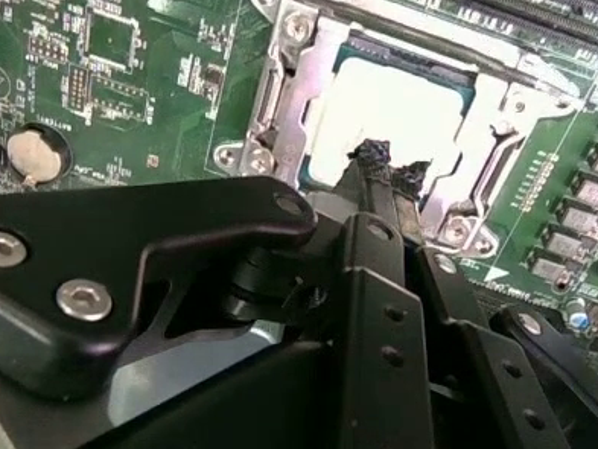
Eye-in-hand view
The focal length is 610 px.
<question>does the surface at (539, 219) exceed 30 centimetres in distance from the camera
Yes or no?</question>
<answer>no</answer>
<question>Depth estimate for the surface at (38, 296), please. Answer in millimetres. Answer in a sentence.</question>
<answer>The estimated depth of the surface at (38, 296) from the camera is 71 millimetres.</answer>
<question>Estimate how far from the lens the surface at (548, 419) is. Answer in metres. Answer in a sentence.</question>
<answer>From the lens, the surface at (548, 419) is about 0.083 metres away.</answer>
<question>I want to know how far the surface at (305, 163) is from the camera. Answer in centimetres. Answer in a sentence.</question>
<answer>The range from the camera to the surface at (305, 163) is 19.7 centimetres.</answer>
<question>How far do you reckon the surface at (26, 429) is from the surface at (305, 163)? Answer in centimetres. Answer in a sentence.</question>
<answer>The segment joining the surface at (26, 429) and the surface at (305, 163) has a length of 14.0 centimetres.</answer>
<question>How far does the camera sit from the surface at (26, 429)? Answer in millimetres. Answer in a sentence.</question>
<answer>The distance between the lens and the surface at (26, 429) is 67 millimetres.</answer>
